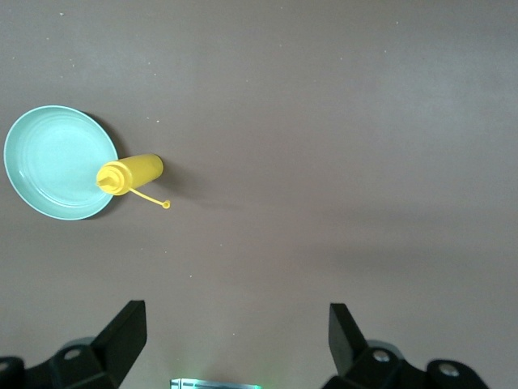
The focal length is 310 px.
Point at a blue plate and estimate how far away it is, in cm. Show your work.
Position in the image: (57, 150)
Opposite edges: (51, 217), (67, 107)
Size in the image = √((67 − 51)² + (217 − 107)²) = 111 px
Physical size ≈ 19.8 cm
Distance from the camera = focal length × physical size ÷ size in the image = 310 × 19.8 ÷ 111 = 55.3 cm
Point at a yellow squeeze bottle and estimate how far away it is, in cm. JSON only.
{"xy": [119, 177], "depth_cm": 41.4}
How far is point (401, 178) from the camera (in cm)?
55.6
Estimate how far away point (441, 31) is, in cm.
50.3
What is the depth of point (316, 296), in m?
0.608
